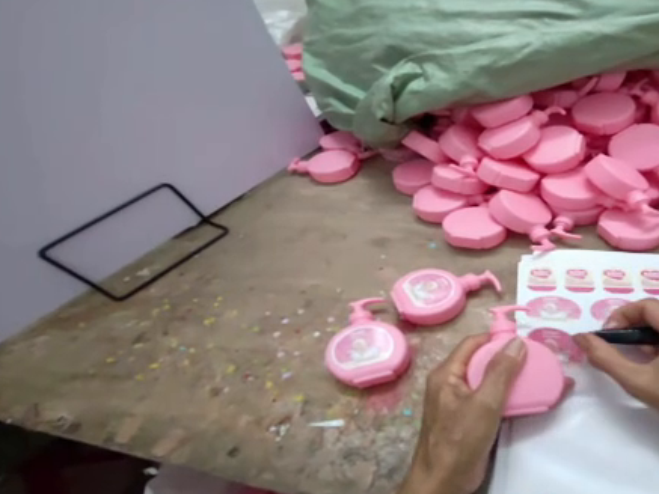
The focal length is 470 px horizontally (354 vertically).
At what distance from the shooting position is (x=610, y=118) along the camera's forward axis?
16.56 inches

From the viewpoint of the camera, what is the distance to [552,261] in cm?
41.2

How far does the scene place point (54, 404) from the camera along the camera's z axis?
50.6cm

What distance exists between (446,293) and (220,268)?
274 millimetres

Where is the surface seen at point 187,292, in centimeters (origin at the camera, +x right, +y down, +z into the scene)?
(-13.9, 6.2, 56.4)

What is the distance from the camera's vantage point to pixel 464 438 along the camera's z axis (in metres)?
0.269

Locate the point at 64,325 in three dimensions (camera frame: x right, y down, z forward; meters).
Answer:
(-0.256, 0.103, 0.585)

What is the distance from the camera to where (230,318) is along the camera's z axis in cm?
51.3

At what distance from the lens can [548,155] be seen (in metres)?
0.436

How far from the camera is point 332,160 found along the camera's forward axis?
0.645 meters

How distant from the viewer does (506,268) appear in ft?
1.448

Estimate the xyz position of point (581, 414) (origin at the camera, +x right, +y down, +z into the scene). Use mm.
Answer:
(176, 159, 306)

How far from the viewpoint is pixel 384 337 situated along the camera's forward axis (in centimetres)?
39.9
